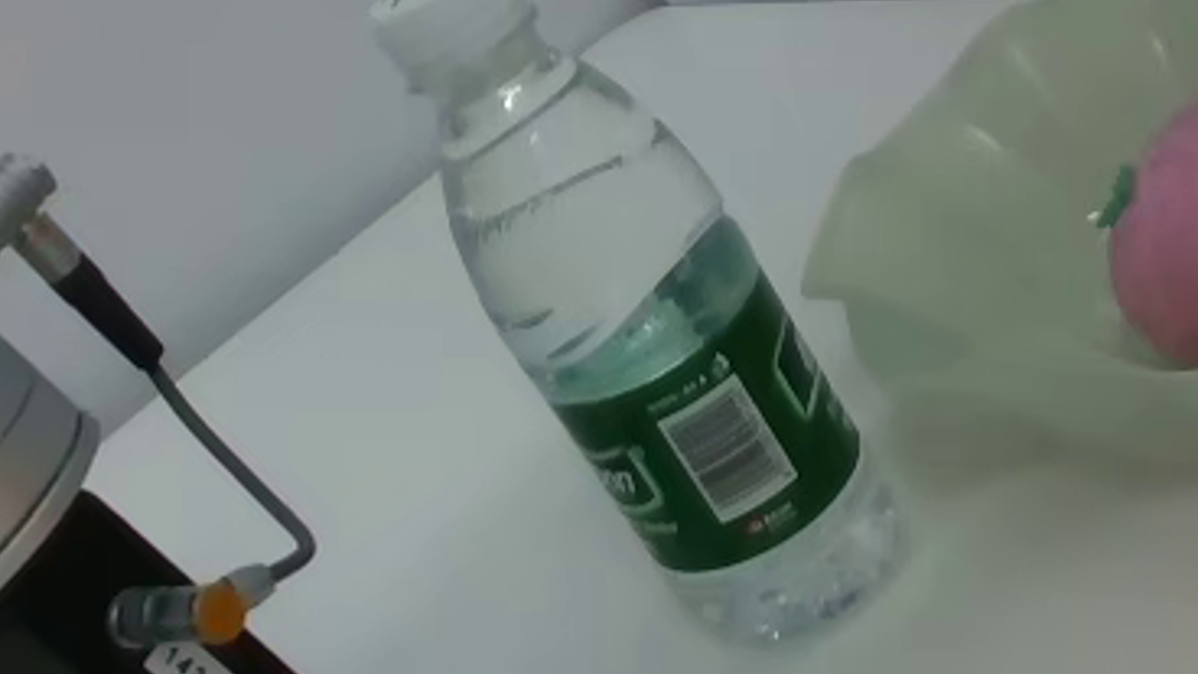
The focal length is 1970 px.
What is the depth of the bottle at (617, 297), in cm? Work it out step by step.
Actual size ≈ 5.7 cm
Endpoints: (519, 359), (735, 224)
Size in the image = √((735 − 519)² + (359 − 224)²) = 255 px
Distance = focal length × actual size ÷ size in the image = 1970 × 5.7 ÷ 255 = 44.0 cm
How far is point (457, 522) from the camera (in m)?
0.62
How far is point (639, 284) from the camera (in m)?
0.43
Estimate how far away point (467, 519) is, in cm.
62.1
